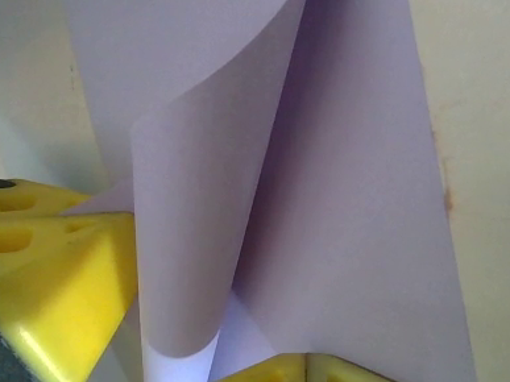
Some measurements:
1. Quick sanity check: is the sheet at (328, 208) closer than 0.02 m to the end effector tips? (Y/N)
N
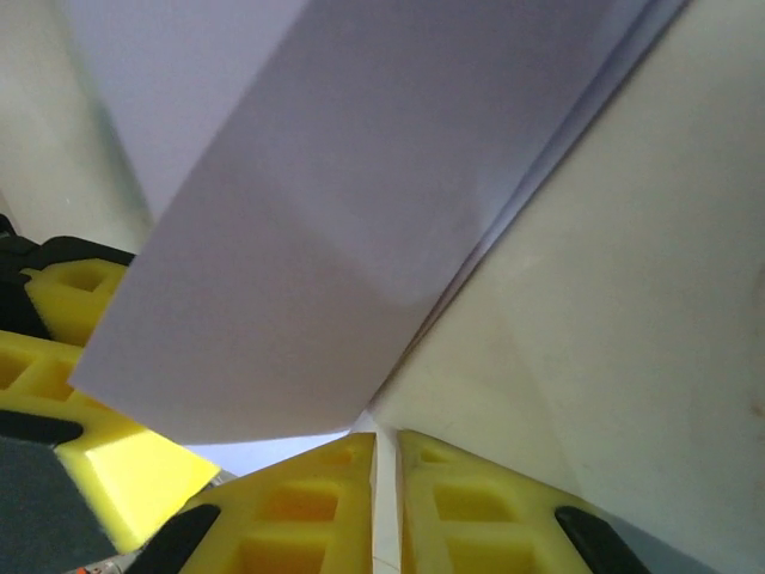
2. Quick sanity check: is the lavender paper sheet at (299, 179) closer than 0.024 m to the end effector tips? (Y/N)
N
